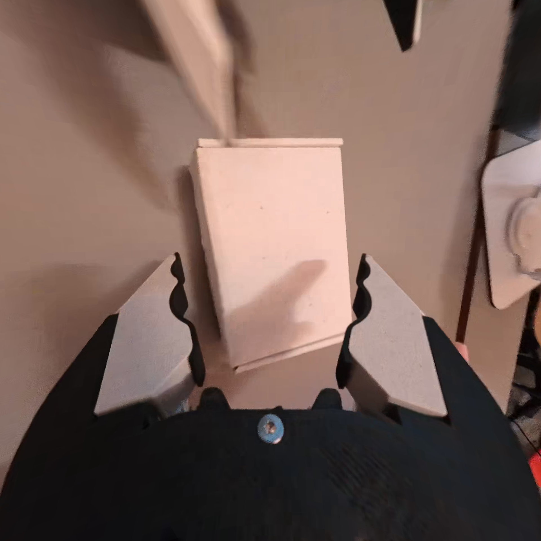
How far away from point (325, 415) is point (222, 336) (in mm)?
125

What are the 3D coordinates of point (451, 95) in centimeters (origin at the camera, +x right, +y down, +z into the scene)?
(21.4, -20.6, 26.8)

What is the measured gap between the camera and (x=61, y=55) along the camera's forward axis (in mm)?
147

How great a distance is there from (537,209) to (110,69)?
54.8cm

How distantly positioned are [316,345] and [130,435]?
14.9cm

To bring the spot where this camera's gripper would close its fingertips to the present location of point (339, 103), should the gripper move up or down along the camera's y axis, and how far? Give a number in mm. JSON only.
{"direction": "up", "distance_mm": 147}

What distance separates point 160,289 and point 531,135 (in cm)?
52.7

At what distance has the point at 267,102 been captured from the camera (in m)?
0.196

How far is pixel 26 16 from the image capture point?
139 millimetres

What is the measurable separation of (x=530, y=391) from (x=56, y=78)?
9.056 ft

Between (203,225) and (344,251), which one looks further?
(344,251)

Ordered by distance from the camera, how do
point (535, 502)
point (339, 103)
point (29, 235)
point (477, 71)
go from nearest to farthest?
1. point (535, 502)
2. point (29, 235)
3. point (339, 103)
4. point (477, 71)

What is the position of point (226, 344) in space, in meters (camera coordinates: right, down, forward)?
(-0.031, 0.052, 0.158)

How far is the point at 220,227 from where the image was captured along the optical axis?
14.5cm

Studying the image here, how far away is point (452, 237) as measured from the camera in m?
0.301

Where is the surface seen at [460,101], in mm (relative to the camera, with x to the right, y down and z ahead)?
(229, -203, 274)

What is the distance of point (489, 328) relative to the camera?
358mm

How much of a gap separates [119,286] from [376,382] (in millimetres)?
186

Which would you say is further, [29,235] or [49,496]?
[29,235]

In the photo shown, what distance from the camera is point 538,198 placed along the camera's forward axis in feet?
1.123

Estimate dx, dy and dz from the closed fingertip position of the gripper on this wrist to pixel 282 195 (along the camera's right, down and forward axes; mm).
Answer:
(8, -38, 4)

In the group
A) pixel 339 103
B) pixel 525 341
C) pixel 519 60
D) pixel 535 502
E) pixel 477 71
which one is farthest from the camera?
pixel 525 341

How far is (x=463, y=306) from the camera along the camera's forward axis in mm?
328

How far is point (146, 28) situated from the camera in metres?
0.160

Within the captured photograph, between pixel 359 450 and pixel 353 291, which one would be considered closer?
pixel 359 450

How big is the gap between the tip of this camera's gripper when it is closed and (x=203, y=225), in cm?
4.9

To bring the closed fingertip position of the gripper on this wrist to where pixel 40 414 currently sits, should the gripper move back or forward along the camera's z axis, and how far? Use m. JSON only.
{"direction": "back", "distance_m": 0.097}
